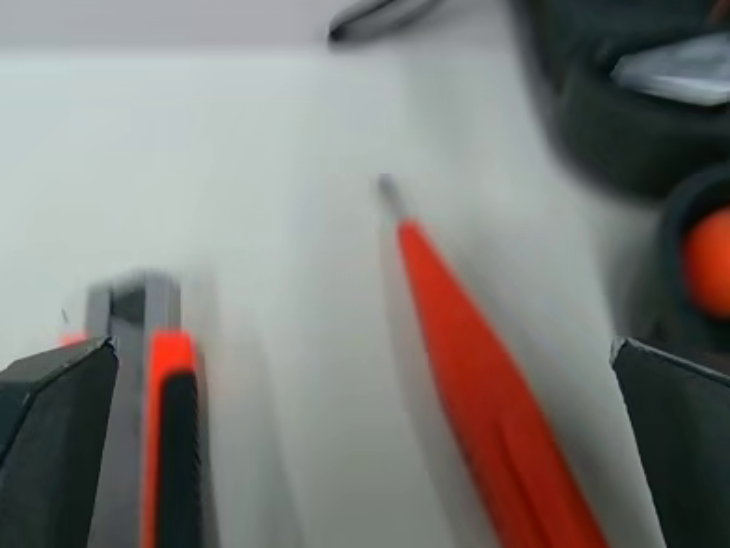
How far is the knife at (149, 547) from where the picture was taken?
Options: 5.0 inches | 2.5 inches
Answer: 5.0 inches
How far is the spot at pixel (706, 457) from where the picture was taken?
Options: 1.1 inches | 1.9 inches | 3.2 inches
Answer: 3.2 inches
How far is the spot at pixel (686, 66) from where the picture was taken?
Options: 1.0 inches | 8.0 inches | 3.9 inches | 1.9 inches
Answer: 8.0 inches
How far is the spot at pixel (540, 135) from where the picture was taken?
Options: 5.7 inches | 8.4 inches
Answer: 8.4 inches
How far is the spot at pixel (567, 282) from where the picture was taken?
Options: 2.1 inches | 6.9 inches | 3.8 inches | 1.1 inches
Answer: 6.9 inches
How far is the spot at pixel (684, 297) from where the picture was taken?
Options: 3.3 inches | 11.0 inches | 6.1 inches | 19.9 inches
Answer: 6.1 inches
Depth to the spot at pixel (501, 56), please.
Options: 2.3 inches | 4.7 inches | 1.2 inches | 9.3 inches
Answer: 9.3 inches
